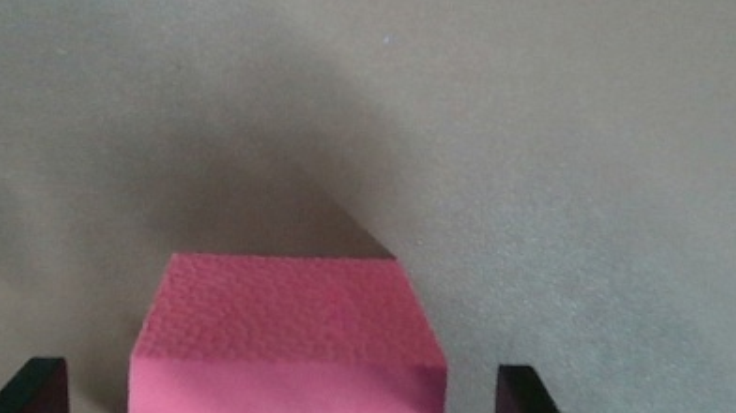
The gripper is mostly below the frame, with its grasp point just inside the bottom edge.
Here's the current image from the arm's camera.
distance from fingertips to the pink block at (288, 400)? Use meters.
0.030 meters away.
